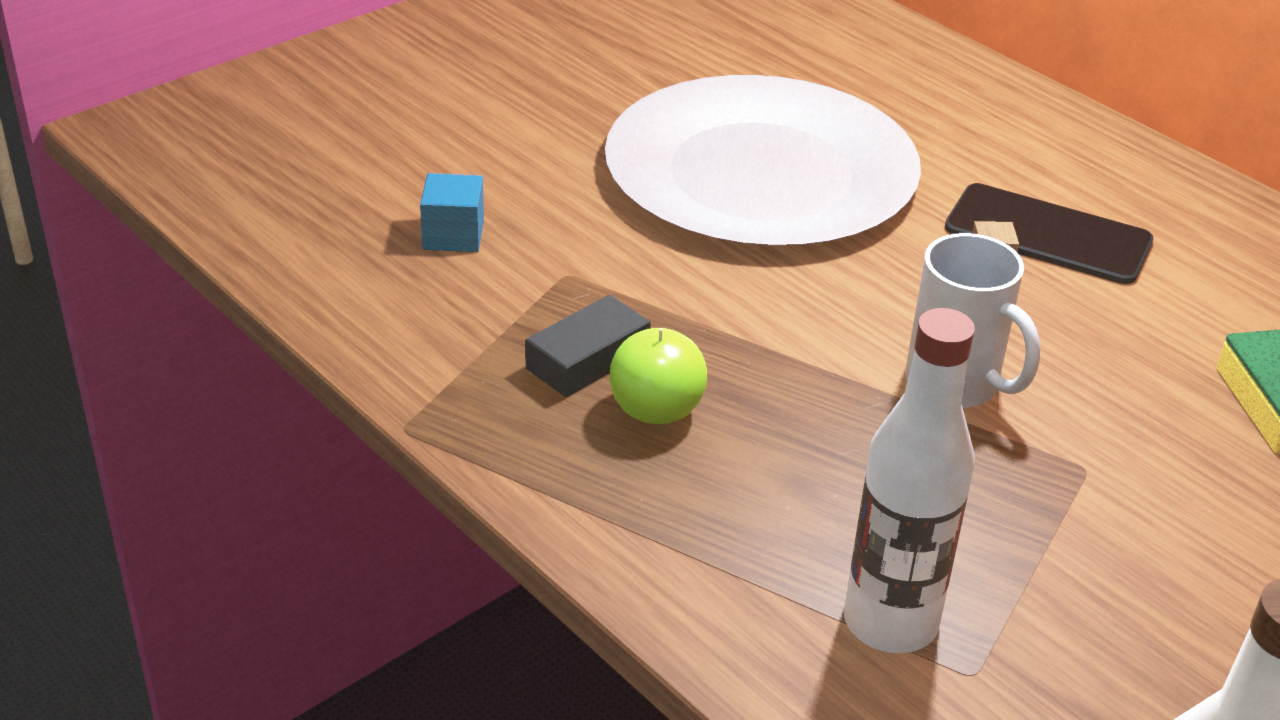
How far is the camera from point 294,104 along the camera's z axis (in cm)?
151.7

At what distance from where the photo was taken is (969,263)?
4.010 ft

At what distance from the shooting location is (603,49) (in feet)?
5.299

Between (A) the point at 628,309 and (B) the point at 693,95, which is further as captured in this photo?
(B) the point at 693,95

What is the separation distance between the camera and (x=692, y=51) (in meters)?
1.618

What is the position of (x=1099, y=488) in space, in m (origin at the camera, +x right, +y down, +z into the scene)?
(0.314, 0.088, 1.162)

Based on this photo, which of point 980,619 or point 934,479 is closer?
point 934,479

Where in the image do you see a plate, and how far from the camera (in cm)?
[762,159], 146.6 cm

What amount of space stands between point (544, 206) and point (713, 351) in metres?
0.230

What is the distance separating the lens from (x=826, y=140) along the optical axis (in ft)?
4.898

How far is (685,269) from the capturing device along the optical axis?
4.406ft

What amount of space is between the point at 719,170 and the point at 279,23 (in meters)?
0.456

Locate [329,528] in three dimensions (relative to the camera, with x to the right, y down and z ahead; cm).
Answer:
(-36.6, 19.8, 200.1)

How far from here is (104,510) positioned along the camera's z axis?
241.3 centimetres

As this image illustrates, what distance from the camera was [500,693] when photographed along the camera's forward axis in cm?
218.0

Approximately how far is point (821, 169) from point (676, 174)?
0.126m

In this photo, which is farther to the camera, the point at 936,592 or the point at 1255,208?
the point at 1255,208

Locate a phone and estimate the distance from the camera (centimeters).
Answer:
(1056, 232), 138.7 centimeters

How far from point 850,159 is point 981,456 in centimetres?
37.8
